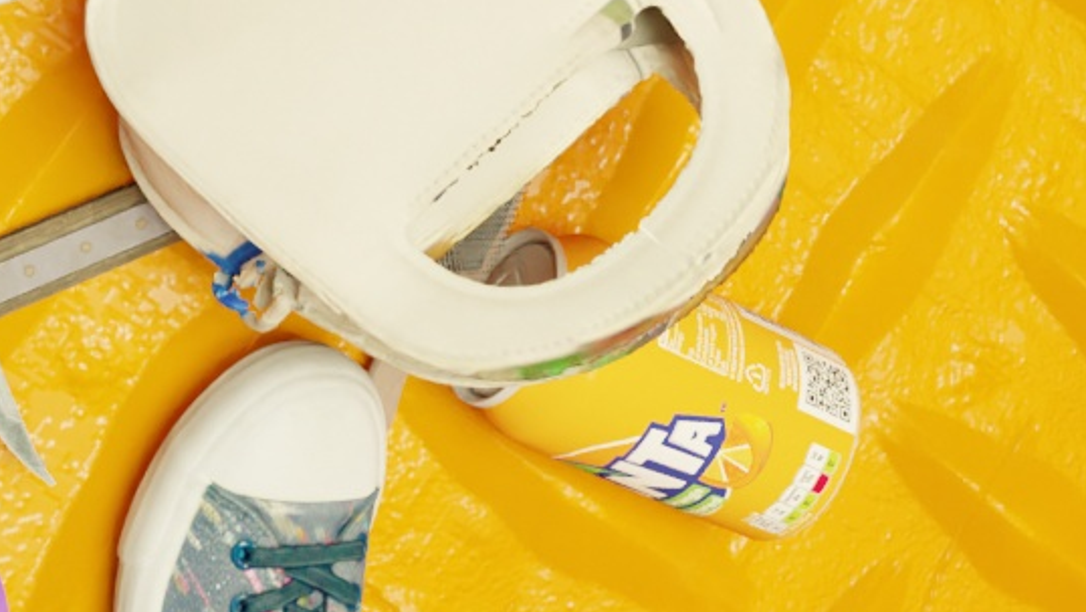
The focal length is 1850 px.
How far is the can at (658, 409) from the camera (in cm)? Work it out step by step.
Endpoints: (485, 277), (856, 447)
Physical size ≈ 15.1 cm
Apparent size = √((856 - 485)² + (447 - 277)²) = 408 px
Distance = focal length · physical size / apparent size = 1850 · 15.1 / 408 = 68.5 cm
